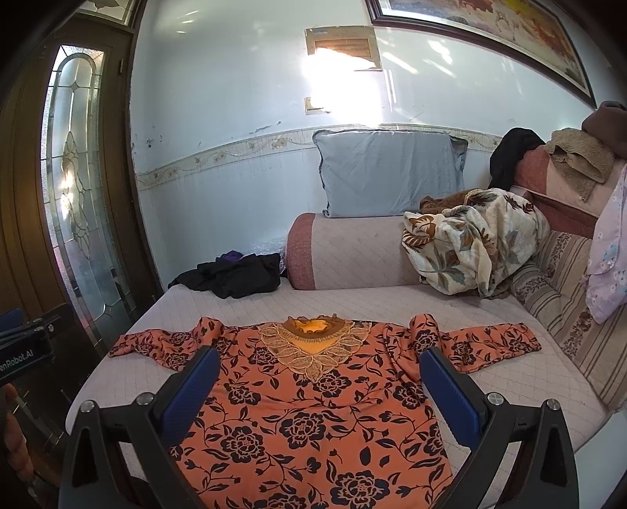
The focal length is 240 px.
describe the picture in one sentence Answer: A patterned top with long sleeves is spread out on a light sofa in front of a gripper, with pillows and fabric piled behind it.
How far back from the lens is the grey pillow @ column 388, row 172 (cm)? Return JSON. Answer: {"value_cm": 84.4}
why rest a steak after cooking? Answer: Resting lets the juices redistribute so less runs out when you cut it.
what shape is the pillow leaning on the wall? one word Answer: Rectangular
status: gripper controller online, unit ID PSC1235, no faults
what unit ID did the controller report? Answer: PSC1235
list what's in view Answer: An orange floral top, a sofa, a blue-grey pillow, bunched-up cloths, a framed picture, a door with a glass panel and two gripper jaws.
